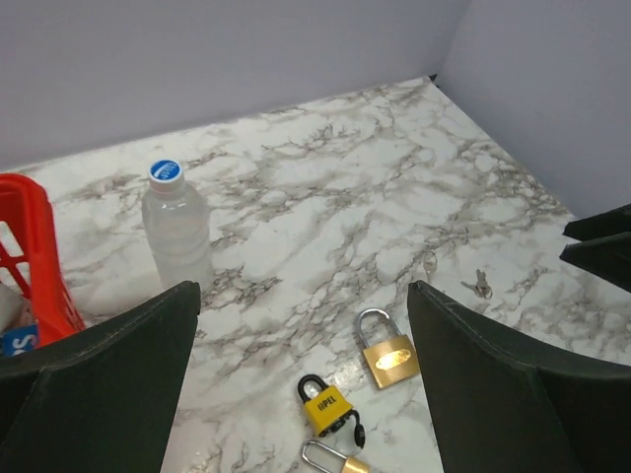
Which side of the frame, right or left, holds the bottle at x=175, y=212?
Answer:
left
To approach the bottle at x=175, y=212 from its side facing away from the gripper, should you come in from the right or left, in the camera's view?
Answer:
left
